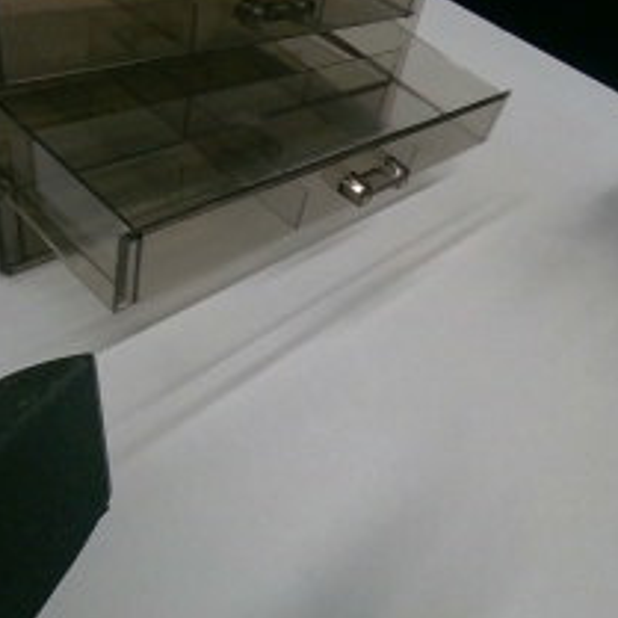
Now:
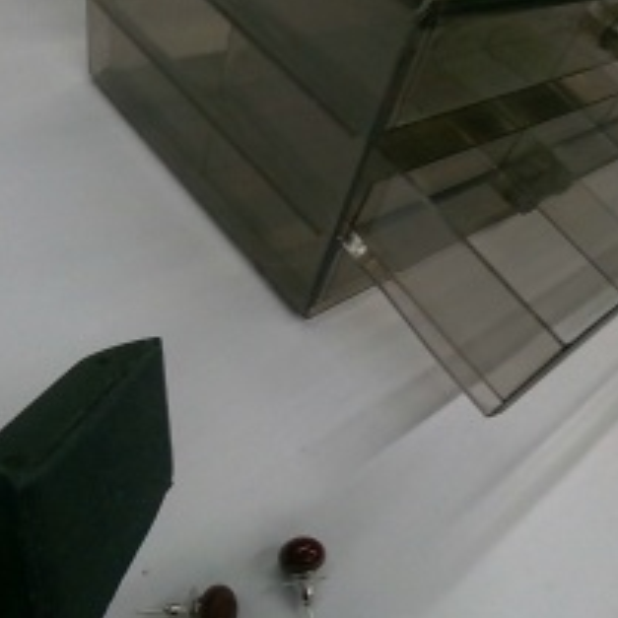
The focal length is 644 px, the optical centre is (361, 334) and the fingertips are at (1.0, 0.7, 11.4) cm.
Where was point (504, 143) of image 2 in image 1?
[177, 105]
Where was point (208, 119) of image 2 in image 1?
out of view
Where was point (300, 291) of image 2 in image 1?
out of view
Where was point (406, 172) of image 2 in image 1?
[22, 121]
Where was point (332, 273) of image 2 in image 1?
[13, 227]
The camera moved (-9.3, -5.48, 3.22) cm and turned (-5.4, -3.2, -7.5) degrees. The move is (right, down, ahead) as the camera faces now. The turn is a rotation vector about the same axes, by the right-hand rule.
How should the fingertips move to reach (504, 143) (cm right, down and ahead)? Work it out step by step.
Same point in image 1: (177, 105)
Lens distortion: small
Corrected for the turn = (177, 105) rotated by (5.4, 3.2, 7.5) degrees = (245, 17)
Shift in x = 245 − 504 = -259 px
Pixels from centre = 245 − 361 = -116 px
Depth = (focal length × move right − pixels from centre × move ahead) / shift = (644 × (-9.3) − (-116) × 3.22) / (-259) = (-5989.2 − (-373.52)) / (-259) = -5615.68 / (-259) = 21.7 cm
Right of the camera = (x − centre x) × depth / focal length = (504 − 361) × 21.7 / 644 = 4.8 cm
Down from the camera = (y − centre y) × depth / focal length = (143 − 334) × 21.7 / 644 = -6.4 cm
From the fingertips = (right, down, depth) − fingertips = (4.8, -6.4, 21.7) − (1.0, 0.7, 11.4) = (3.8, -7.1, 10.3) cm
Is that point where the fingertips would close? no
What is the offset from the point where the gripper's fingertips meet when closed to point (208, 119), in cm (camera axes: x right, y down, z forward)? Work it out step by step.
Same point in image 1: out of view, so can't triangulate
Depth by eye ≈ 19.6 cm
Right of the camera = (x − centre x) × depth / focal length = (208 − 361) × 19.6 / 644 = -4.7 cm
Down from the camera = (y − centre y) × depth / focal length = (119 − 334) × 19.6 / 644 = -6.5 cm
From the fingertips = (right, down, depth) − fingertips = (-4.7, -6.5, 19.6) − (1.0, 0.7, 11.4) = (-5.7, -7.2, 8.2) cm
Is that point where the fingertips would close? no
